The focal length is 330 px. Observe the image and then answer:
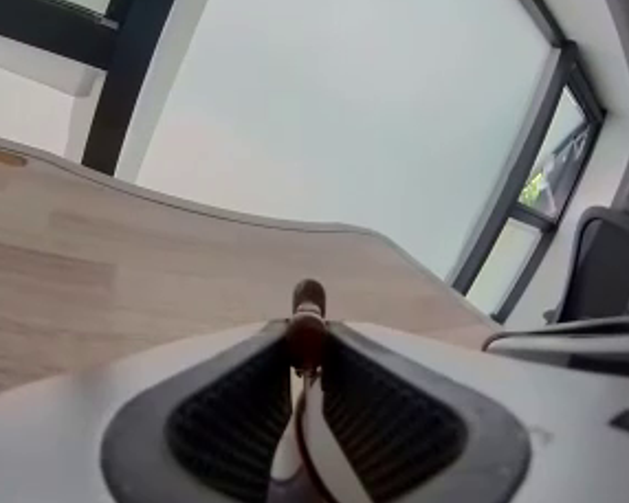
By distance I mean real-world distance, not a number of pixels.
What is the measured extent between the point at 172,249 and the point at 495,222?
164.5 centimetres

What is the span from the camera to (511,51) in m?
1.13

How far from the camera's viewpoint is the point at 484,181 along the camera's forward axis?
1.47m

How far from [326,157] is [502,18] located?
0.96 meters

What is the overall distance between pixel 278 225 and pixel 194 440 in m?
0.45

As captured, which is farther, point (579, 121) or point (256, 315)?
point (579, 121)

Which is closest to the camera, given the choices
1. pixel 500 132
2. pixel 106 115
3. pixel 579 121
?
pixel 106 115

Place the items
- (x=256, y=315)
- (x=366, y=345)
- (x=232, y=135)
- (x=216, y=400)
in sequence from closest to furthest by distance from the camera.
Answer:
(x=216, y=400)
(x=366, y=345)
(x=256, y=315)
(x=232, y=135)

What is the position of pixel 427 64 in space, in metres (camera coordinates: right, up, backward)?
(0.396, 0.615, -0.969)

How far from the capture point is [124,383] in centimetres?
6.7

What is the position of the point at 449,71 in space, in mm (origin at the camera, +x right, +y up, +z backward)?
(502, 627, -1028)

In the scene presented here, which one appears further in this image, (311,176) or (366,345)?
(311,176)

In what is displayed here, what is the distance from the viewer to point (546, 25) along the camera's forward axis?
1090 mm

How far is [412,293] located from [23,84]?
2.823 feet

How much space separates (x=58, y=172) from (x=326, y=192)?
2.676 ft

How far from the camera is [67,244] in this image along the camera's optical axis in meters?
0.25

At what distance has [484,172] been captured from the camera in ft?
4.70

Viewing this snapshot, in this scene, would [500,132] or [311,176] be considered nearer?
[311,176]

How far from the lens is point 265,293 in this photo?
337 millimetres

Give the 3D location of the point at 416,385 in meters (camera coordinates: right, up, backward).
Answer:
(0.022, -0.030, -0.073)

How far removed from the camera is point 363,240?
24.43 inches

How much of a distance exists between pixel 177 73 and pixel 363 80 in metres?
0.54

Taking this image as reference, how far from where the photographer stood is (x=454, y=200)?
142.1 cm
